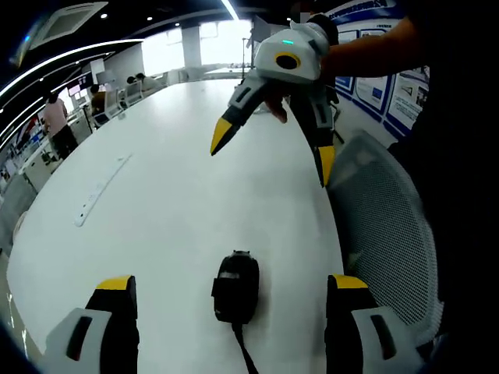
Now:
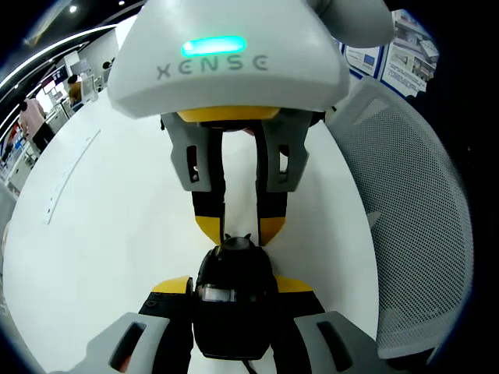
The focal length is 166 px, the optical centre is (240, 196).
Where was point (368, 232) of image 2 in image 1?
[341, 263]
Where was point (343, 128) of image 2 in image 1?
[335, 178]
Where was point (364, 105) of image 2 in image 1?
[354, 159]
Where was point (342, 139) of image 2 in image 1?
[334, 187]
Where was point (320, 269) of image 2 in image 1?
[298, 285]
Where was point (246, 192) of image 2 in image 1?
[252, 229]
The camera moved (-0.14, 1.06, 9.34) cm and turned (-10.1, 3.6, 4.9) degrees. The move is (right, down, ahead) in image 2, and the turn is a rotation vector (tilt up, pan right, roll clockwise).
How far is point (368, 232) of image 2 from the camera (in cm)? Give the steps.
In image 1: (341, 263)
Lens distortion: too large to triangulate
Depth by eye ≈ 16.8 cm
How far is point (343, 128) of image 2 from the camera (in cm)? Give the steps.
In image 1: (335, 178)
Lens distortion: too large to triangulate
Depth by eye ≈ 27.8 cm
